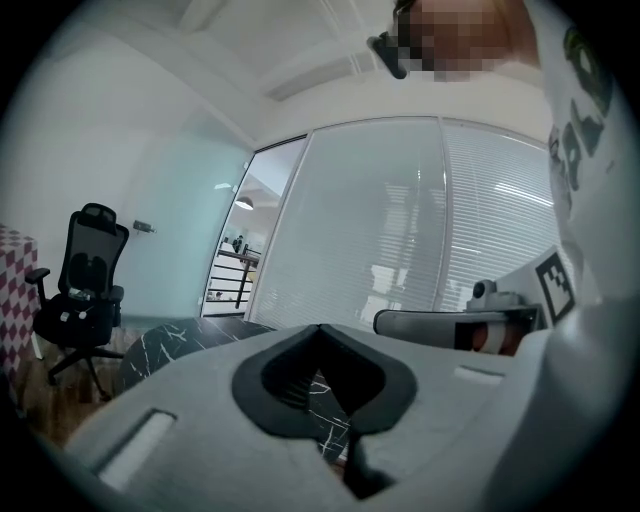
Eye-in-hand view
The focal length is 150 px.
I want to know how far the spot at x=227, y=287 is from the camera. (Unit: inches)
approximately 84.6 inches

I want to know how far the marble table seen at x=191, y=341 is from the camera. (Unit: inches)
approximately 17.4 inches

I want to know how far the spot at x=329, y=211 is from the camera. (Unit: inches)
approximately 37.8 inches

I want to know how far the spot at x=203, y=175 is from the camera. (Unit: inches)
approximately 50.0 inches

I want to know how far the spot at x=242, y=314 is from the camera. (Unit: inches)
approximately 95.5 inches

I want to know how far the spot at x=408, y=299 is from the camera. (Unit: inches)
approximately 25.8 inches

